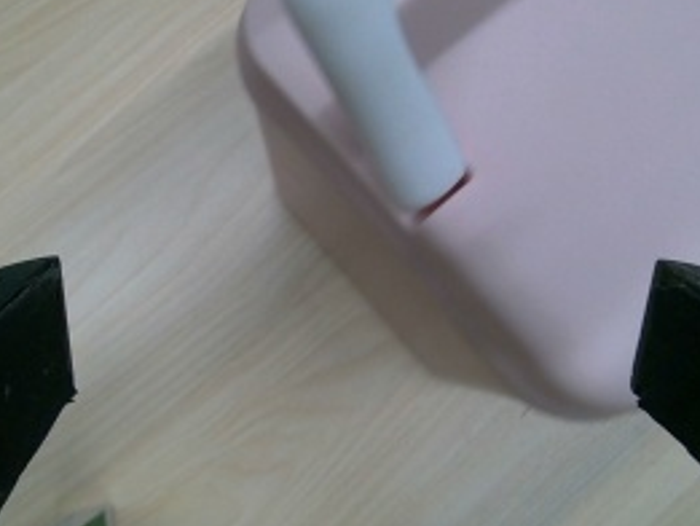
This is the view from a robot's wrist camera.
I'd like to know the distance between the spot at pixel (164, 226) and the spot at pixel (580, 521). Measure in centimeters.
About 24 centimeters.
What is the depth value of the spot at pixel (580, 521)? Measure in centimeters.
Around 28 centimeters.
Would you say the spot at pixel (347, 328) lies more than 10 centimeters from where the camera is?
Yes.
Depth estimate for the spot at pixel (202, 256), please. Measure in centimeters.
The spot at pixel (202, 256) sits about 29 centimeters away.
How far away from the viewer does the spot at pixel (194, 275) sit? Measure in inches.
Roughly 11 inches.
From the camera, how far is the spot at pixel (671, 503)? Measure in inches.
About 11 inches.
